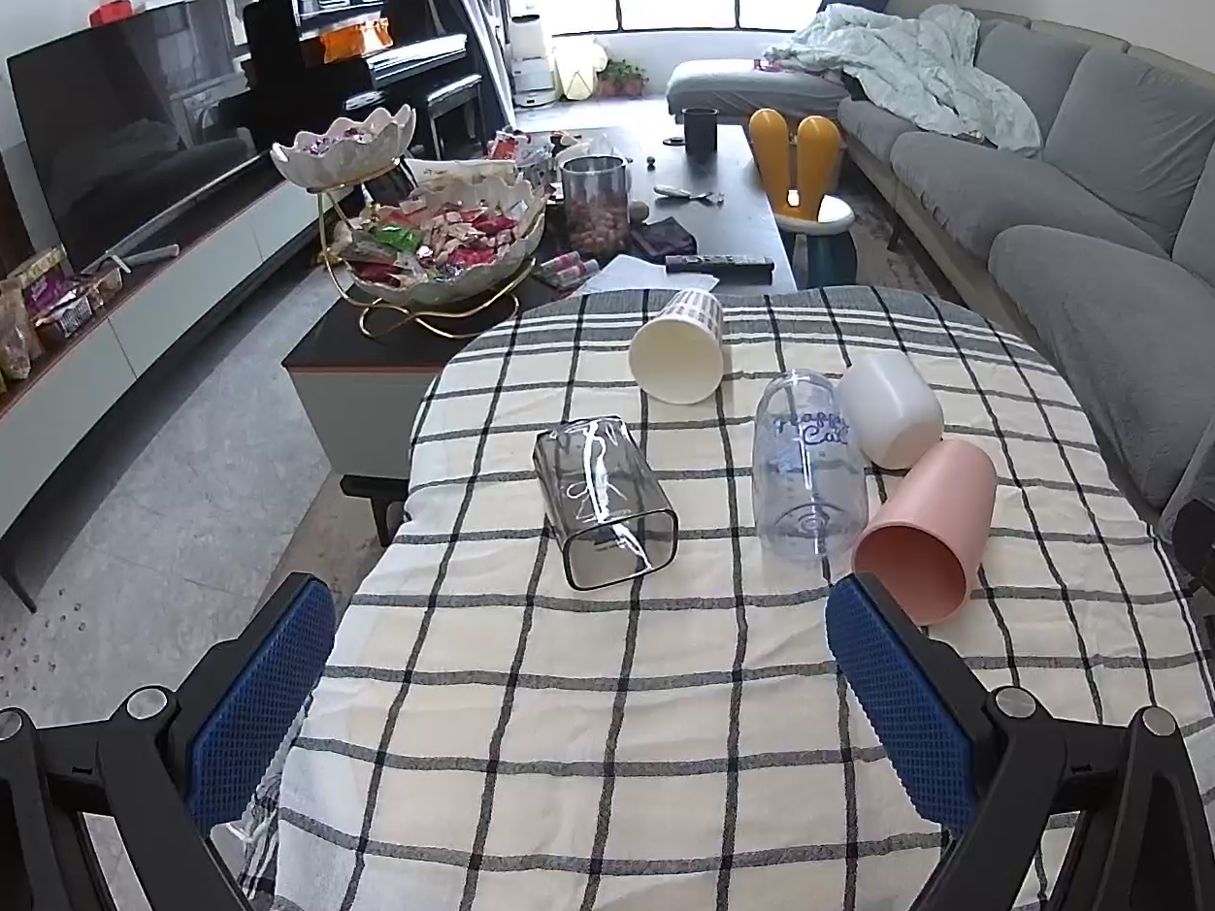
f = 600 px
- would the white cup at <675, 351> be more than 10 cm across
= nope
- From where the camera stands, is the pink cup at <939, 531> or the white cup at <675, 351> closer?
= pink cup
